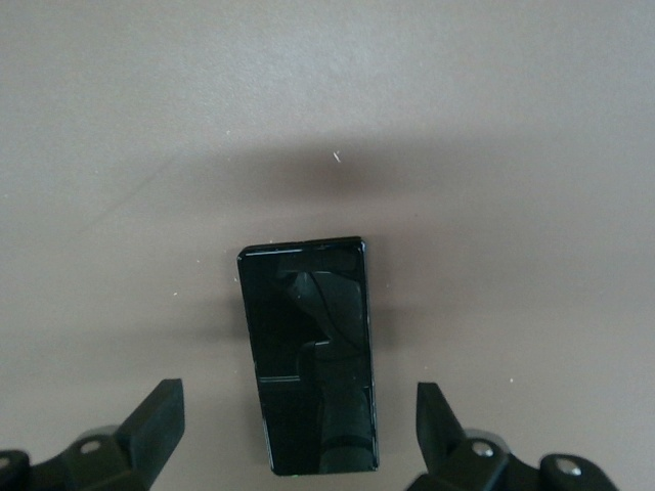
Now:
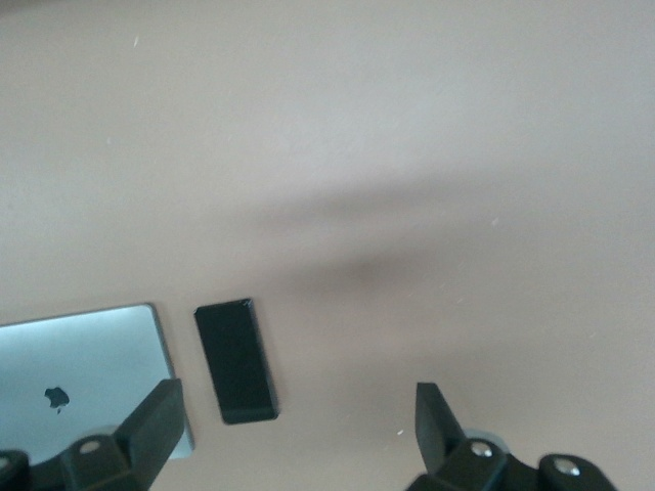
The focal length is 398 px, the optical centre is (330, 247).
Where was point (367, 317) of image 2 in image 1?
[95, 334]
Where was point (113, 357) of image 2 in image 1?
out of view
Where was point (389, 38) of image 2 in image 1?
out of view
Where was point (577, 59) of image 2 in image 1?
out of view
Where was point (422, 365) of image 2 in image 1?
[206, 421]
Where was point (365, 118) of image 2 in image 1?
out of view
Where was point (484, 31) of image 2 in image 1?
out of view
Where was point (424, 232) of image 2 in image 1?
[190, 172]
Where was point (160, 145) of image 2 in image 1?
out of view
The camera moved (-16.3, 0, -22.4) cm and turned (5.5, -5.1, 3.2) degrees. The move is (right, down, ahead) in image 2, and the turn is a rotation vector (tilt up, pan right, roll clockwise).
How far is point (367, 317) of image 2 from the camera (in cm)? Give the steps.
Same point in image 1: (95, 334)
Lens distortion: small
Without the rotation = (95, 334) rotated by (-5.5, 5.1, -3.2) degrees = (141, 382)
Disparity in x = 141 - 367 = -226 px
Pixels from centre = 141 - 330 = -189 px
Depth = (focal length * move right - pixels from centre * move ahead) / disparity = (398 * (-16.3) - (-189) * (-22.4)) / (-226) = (-6487.4 - 4233.6) / (-226) = -10721 / (-226) = 47.4 cm
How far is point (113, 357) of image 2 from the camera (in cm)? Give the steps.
Same point in image 1: out of view, so can't triangulate
Estimated depth ~ 49.0 cm
